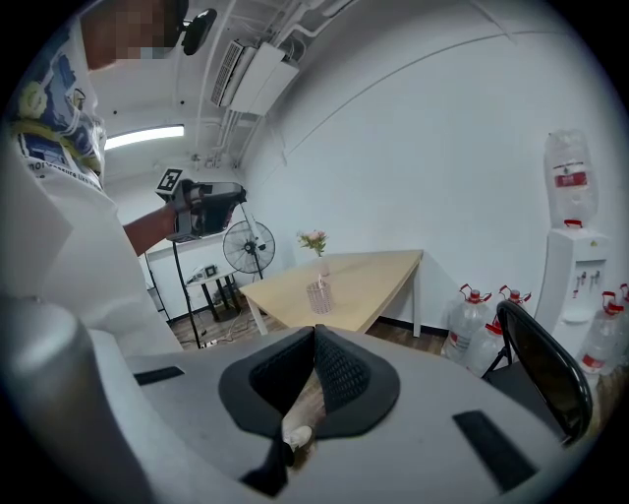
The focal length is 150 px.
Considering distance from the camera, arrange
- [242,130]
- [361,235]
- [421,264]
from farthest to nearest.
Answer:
[242,130] → [361,235] → [421,264]

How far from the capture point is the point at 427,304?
97.1 centimetres

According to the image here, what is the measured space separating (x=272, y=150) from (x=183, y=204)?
93.36 inches

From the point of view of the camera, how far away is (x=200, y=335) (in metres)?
1.691

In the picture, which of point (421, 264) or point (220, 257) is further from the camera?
point (220, 257)

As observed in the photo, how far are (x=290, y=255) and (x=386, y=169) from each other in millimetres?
1772

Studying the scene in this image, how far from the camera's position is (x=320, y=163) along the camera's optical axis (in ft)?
4.712

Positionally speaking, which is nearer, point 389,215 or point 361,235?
point 389,215

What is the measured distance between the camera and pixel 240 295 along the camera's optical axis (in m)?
2.788

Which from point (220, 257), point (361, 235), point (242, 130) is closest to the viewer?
point (361, 235)

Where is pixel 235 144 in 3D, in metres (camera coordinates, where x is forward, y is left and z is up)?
(2.435, 1.631, 2.189)

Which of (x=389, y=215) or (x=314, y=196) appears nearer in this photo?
(x=389, y=215)

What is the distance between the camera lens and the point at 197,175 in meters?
2.566

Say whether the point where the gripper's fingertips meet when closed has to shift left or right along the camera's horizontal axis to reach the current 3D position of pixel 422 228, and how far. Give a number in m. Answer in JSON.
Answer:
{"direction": "right", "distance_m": 0.759}

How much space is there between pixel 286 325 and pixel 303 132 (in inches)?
76.80

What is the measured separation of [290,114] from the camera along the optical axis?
1554mm

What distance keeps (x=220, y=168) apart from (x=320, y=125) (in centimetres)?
285.9

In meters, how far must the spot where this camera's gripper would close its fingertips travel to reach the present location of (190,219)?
0.295

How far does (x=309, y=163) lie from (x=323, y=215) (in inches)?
24.66

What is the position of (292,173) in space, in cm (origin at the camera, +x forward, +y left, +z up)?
(182.1, 30.3, 102.5)

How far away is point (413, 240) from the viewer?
0.975 metres

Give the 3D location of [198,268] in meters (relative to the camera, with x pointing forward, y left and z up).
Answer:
(2.011, 1.874, -0.268)

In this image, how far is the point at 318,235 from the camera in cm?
90.8

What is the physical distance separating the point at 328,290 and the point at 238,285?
10.311 feet

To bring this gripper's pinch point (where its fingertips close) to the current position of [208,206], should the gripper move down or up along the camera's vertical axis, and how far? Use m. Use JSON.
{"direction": "up", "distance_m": 0.147}

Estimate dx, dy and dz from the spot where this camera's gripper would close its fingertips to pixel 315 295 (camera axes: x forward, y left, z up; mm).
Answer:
(385, -9, -97)

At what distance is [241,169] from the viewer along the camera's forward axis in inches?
122.66
